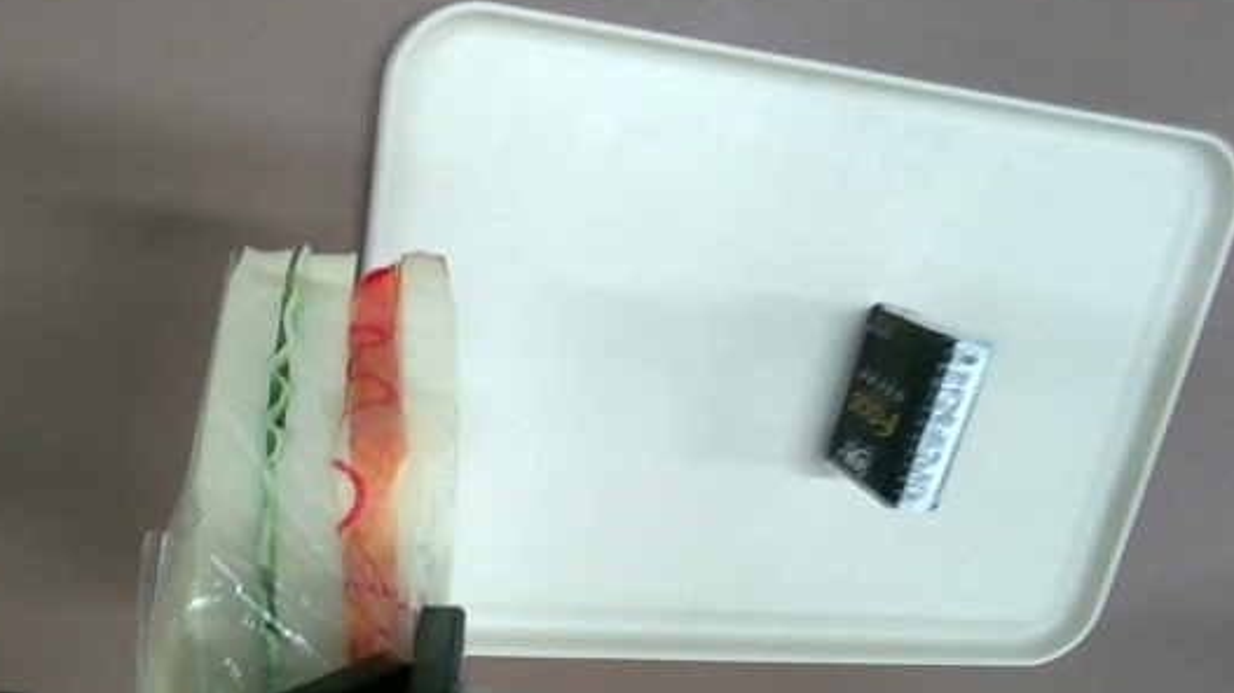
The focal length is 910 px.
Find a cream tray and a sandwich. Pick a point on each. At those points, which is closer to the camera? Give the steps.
Cream tray: pixel (717, 246), depth ≈ 37.6 cm
Sandwich: pixel (319, 457), depth ≈ 16.2 cm
Depths: 16.2 < 37.6
Closer to the camera: sandwich
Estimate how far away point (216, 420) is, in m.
0.166
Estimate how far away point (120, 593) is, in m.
0.374
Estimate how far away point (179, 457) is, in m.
0.363
